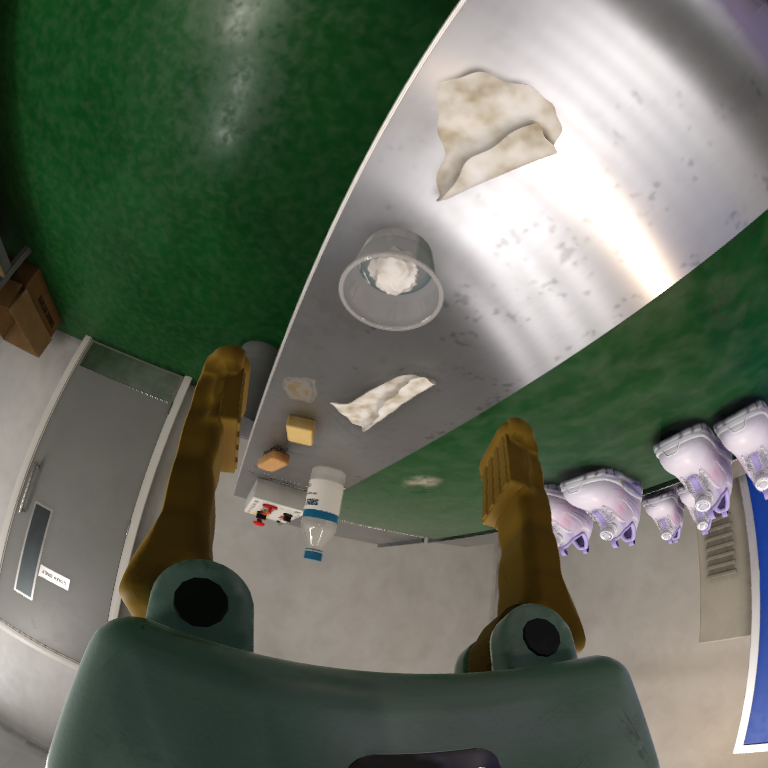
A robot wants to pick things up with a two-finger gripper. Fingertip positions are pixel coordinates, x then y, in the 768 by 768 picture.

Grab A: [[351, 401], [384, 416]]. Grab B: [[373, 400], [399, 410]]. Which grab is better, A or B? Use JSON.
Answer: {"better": "B", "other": "off_balance"}

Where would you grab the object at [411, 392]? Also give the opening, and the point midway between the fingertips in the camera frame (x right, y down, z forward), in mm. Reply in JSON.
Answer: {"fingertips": [[380, 391], [409, 403]], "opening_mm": 41, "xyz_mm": [13, 16, 417]}

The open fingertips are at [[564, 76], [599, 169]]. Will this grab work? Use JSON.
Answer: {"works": false, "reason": "misses"}

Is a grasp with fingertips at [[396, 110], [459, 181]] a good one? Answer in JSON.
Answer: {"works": false, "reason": "finger_hits_object"}

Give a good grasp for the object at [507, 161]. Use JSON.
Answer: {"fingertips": [[474, 128], [506, 187]]}

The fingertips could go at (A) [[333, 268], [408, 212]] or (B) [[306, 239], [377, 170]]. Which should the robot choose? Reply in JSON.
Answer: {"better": "A", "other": "misses"}

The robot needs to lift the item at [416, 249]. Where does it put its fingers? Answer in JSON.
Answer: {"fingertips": [[335, 250], [456, 270]]}

